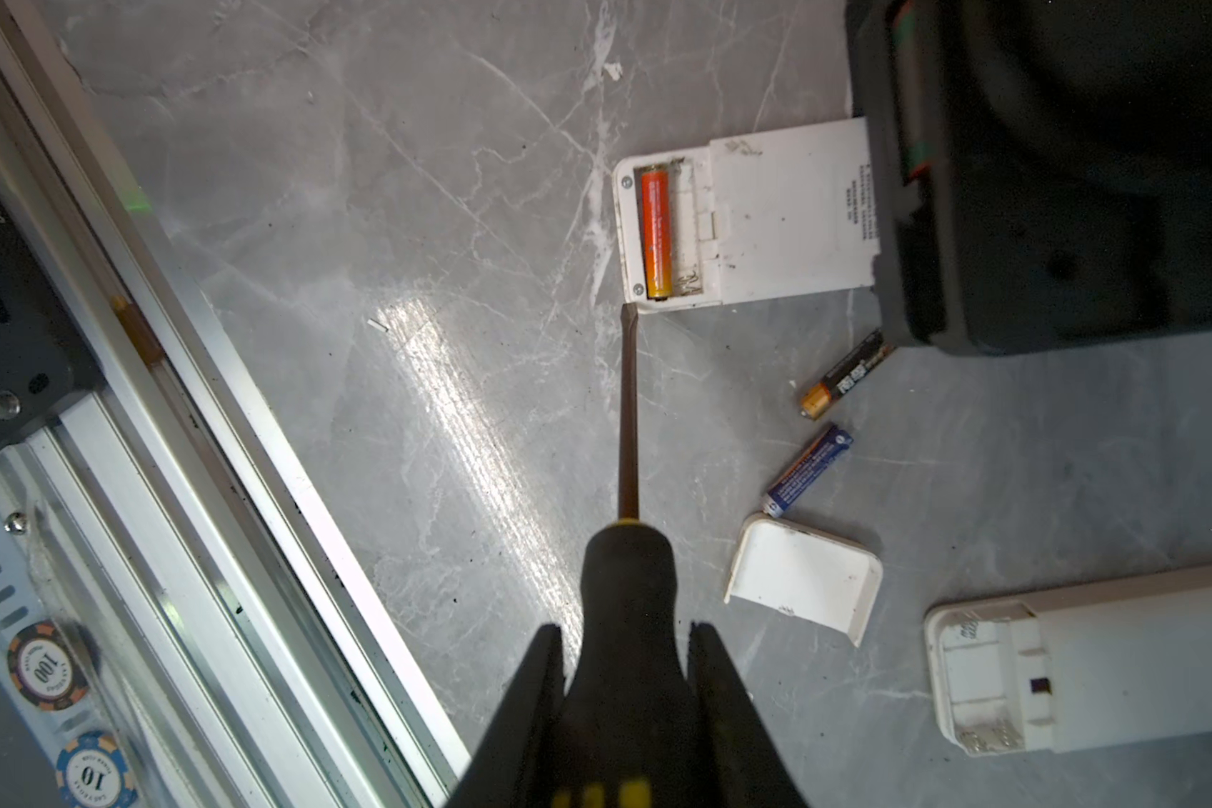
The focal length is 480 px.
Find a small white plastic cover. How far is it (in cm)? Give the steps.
Pixel: (800, 570)
Endpoints: (735, 553), (874, 600)
Size in pixels = sqrt((874 - 735)**2 + (600 - 553)**2) = 147 px
True size ~ 5.9 cm
Depth = focal length * true size / size in pixels = 480 * 5.9 / 147 = 19.3 cm
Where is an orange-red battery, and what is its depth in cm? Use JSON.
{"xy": [657, 248], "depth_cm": 17.8}
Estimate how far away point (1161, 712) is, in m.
0.179
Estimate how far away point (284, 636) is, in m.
0.225
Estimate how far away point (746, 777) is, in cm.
6.0
